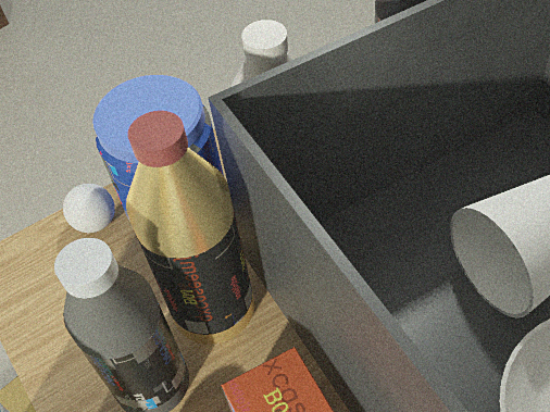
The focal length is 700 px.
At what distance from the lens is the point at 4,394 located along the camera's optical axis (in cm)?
50.3

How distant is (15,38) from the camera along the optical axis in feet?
7.245

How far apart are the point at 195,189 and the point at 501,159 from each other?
306 mm

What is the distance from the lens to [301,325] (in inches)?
18.94

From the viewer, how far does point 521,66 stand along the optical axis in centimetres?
56.3

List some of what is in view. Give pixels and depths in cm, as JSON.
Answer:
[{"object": "ball", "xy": [88, 208], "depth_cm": 55.5}, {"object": "bottle", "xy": [121, 329], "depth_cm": 39.3}]

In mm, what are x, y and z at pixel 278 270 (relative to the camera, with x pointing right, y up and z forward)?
(3, -43, 465)

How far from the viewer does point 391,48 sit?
1.532ft

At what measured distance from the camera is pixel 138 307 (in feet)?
1.306

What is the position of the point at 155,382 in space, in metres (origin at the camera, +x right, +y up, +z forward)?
(-0.075, -0.112, 0.445)

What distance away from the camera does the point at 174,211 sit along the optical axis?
39.9 centimetres

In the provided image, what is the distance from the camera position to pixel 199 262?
16.88 inches
